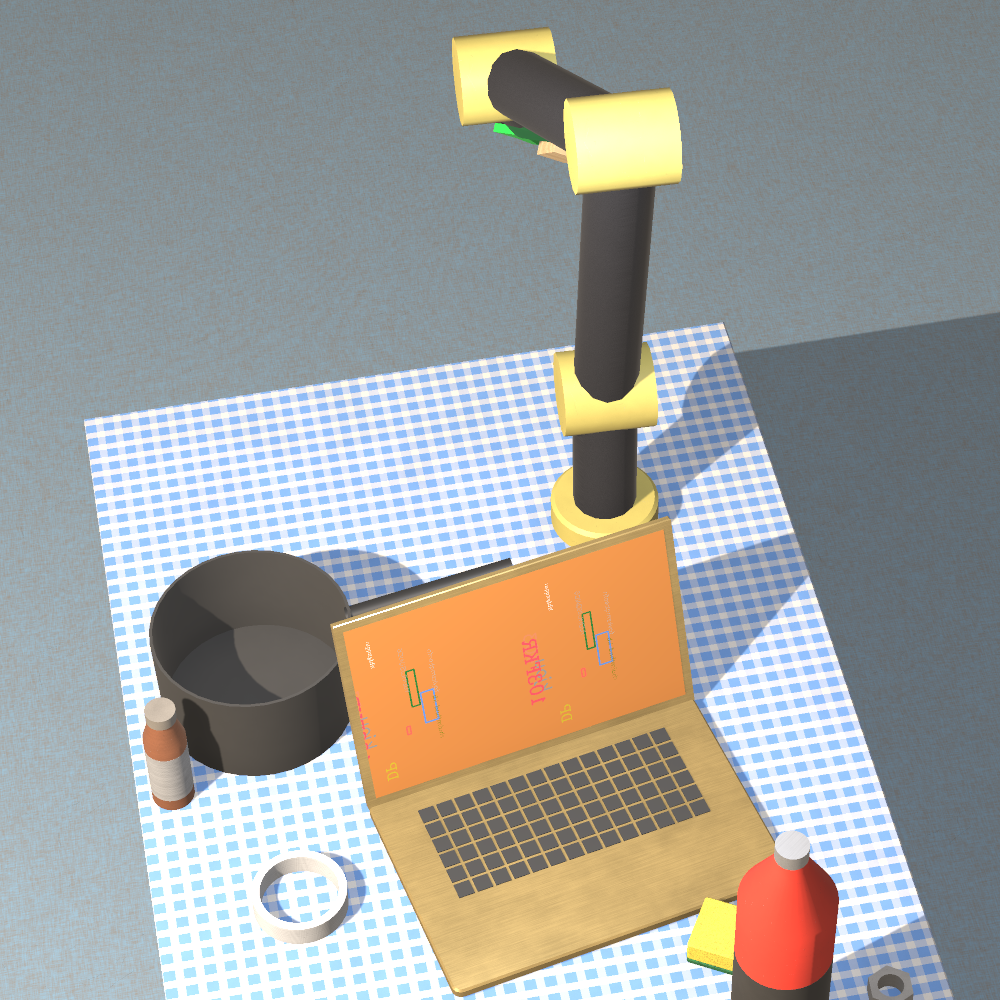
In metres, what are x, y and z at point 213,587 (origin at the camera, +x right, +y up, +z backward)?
(-0.290, -0.089, -3.153)

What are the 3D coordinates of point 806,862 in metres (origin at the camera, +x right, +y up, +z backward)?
(0.260, -0.308, -2.644)

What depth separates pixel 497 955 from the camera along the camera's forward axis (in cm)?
292.8

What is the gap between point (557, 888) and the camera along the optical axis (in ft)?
9.768

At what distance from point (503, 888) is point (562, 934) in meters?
0.077

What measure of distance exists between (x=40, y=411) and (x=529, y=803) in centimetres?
151.8

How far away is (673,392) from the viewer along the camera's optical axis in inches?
134.90

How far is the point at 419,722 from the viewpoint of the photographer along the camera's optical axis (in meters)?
3.020

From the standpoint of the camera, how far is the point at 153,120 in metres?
4.743

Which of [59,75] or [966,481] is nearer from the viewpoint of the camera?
[966,481]

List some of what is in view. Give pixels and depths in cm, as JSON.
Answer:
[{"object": "laptop", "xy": [545, 758], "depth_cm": 308.1}, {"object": "nut", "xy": [892, 980], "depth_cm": 290.2}]

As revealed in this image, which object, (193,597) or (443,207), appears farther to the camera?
(443,207)

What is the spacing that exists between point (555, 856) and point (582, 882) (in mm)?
39

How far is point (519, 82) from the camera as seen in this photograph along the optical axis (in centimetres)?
293.1

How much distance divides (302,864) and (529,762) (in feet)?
0.819

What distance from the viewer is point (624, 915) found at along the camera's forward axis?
295.5 centimetres

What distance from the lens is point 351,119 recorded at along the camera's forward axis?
473.4 centimetres

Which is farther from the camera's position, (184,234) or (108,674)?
(184,234)
